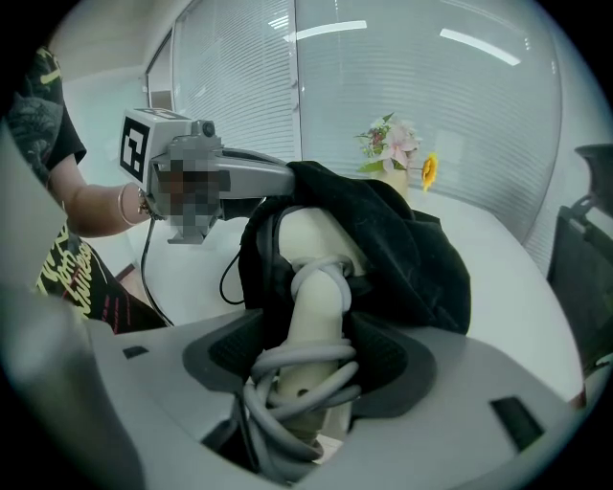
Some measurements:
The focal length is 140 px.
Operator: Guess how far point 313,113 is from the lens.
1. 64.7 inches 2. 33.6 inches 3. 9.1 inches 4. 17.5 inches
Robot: 4
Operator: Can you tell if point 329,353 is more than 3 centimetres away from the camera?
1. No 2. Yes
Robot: 2
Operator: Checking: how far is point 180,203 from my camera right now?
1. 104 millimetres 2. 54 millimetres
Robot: 1
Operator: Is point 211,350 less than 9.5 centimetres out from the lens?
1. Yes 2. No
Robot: 1
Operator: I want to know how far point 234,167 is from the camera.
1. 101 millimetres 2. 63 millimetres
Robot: 1
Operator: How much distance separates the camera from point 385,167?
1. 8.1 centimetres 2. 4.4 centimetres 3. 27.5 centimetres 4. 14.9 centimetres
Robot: 3
